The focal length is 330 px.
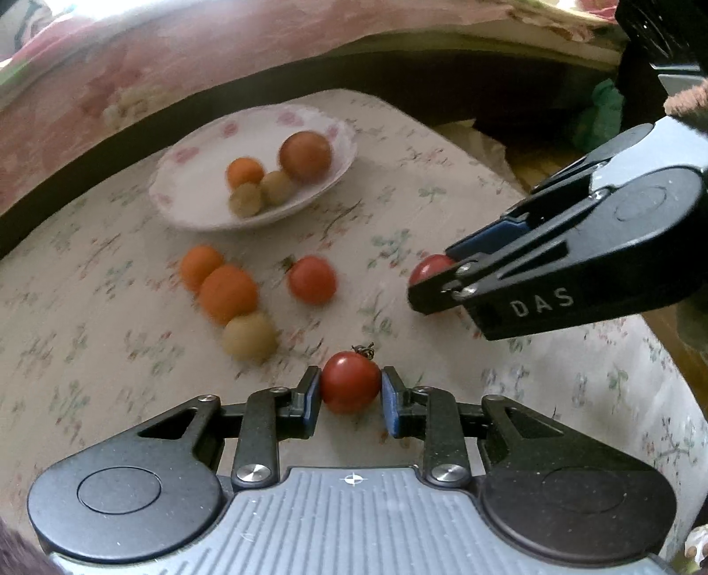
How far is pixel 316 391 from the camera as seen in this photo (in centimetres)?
12.6

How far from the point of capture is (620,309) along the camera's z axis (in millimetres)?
63

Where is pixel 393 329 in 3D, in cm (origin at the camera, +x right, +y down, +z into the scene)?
(2.3, 1.8, 19.3)

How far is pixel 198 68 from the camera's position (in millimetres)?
273

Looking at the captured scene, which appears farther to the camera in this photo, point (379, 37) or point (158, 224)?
point (379, 37)

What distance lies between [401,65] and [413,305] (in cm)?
42.0

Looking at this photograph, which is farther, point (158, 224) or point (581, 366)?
point (158, 224)

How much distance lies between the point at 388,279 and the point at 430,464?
15.5 cm

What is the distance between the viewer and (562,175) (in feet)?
0.453

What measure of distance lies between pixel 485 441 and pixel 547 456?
2.9 cm

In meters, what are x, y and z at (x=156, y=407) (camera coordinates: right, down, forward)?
(-0.116, 0.064, 0.163)

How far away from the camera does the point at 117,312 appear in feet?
0.655

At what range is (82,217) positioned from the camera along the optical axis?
0.264 metres

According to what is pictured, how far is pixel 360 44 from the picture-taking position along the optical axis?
1.157 feet

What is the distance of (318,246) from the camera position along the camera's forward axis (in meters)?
0.228

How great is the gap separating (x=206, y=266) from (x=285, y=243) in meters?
0.062

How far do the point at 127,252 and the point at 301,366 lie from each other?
0.616 ft

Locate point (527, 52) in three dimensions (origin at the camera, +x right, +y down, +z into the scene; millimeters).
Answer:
(374, -531, 490)

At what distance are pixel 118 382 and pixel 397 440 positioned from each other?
17.5 centimetres

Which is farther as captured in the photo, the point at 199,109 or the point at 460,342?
the point at 199,109

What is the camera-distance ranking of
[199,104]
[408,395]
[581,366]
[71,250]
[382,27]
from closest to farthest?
1. [408,395]
2. [581,366]
3. [71,250]
4. [199,104]
5. [382,27]

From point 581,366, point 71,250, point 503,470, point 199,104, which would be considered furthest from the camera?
point 199,104

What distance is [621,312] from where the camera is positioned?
6.3 centimetres
